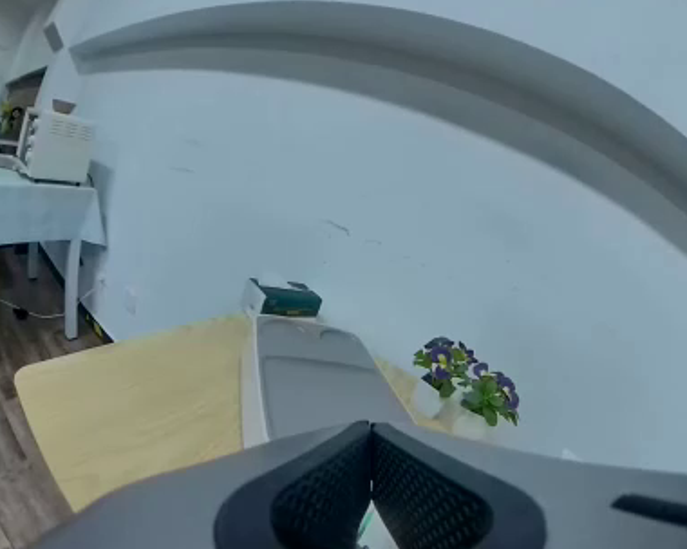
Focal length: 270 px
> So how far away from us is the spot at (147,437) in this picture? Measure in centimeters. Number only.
23.2
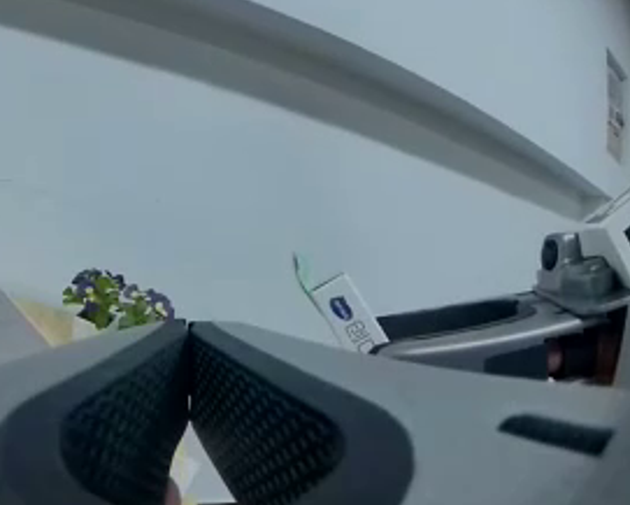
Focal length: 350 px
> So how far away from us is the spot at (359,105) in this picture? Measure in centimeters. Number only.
93.9
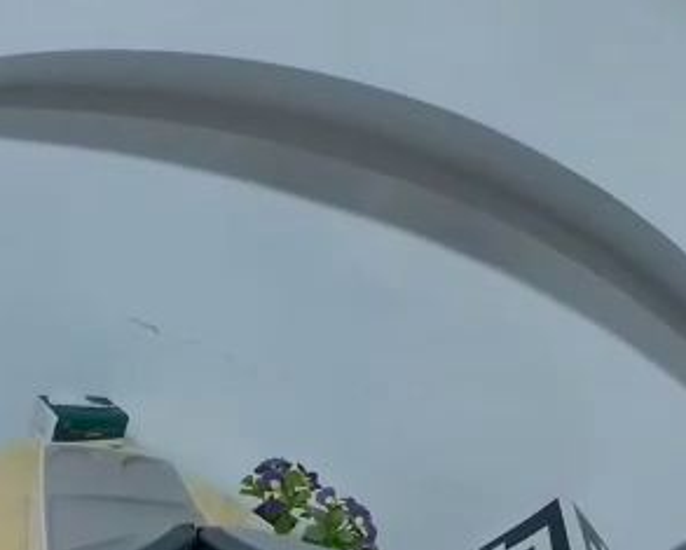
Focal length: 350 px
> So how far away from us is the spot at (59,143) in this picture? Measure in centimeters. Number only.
65.5
